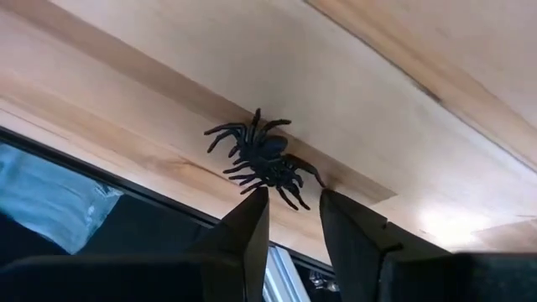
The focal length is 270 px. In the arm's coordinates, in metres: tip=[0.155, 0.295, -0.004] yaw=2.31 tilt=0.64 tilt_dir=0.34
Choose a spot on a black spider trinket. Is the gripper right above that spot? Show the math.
Black spider trinket: at (268, 162)
Where the gripper would land: (301, 193)
Gap right in the picture ≈ -0.014 m
Gap up in the picture ≈ 0.019 m
Picture right, in the arm's axes = (cos(yaw), sin(yaw)) = (cos(2.31), sin(2.31)) = (-0.674, 0.739)
Picture up, in the arm's axes = (-sin(yaw), cos(yaw)) = (-0.739, -0.674)
Move = gap right × picture right + gap up × picture up = -0.014 × (-0.674, 0.739) + 0.019 × (-0.739, -0.674) = (-0.005, -0.023) m
Target = tip + move = (0.155, 0.295) + (-0.005, -0.023) = (0.150, 0.272) m
Length of the move = √((-0.005)² + (-0.023)²) = 0.024 m
Lined up (within 0.02 m)? 0.024 ≥ 0.02, so no
